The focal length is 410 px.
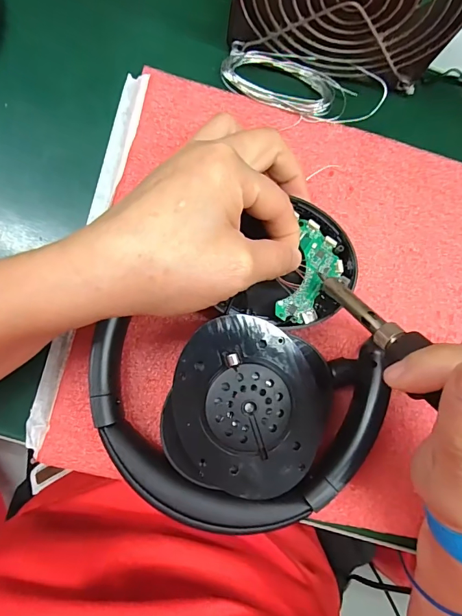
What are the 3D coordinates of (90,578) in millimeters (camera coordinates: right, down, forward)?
(-72, 139, 212)

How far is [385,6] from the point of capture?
0.206 meters

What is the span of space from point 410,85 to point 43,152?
0.230m

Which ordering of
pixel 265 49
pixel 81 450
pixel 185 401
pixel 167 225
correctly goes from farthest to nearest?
pixel 265 49 → pixel 81 450 → pixel 185 401 → pixel 167 225

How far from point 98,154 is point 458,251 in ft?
0.748

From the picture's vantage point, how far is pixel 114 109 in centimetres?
24.9

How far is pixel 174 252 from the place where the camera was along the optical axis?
16.0 centimetres

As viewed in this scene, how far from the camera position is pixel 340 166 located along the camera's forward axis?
25.2cm

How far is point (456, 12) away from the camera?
0.203 m

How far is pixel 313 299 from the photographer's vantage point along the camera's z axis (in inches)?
8.94

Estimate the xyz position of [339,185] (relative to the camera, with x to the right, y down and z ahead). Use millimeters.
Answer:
(66, -75, 251)

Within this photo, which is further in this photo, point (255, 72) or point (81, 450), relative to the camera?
point (255, 72)

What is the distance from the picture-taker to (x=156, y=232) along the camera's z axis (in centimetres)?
15.9

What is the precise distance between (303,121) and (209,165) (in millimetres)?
114

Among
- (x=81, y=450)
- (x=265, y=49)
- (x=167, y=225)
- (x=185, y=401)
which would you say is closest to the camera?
(x=167, y=225)

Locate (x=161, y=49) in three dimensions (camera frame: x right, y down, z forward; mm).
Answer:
(-43, -160, 255)

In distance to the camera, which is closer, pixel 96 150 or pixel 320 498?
pixel 320 498

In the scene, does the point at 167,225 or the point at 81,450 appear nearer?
the point at 167,225

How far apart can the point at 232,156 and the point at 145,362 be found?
0.401 ft

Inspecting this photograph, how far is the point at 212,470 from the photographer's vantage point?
197 mm

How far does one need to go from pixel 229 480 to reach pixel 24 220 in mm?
183

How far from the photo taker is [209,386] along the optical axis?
197 mm

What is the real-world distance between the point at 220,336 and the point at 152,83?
158 mm
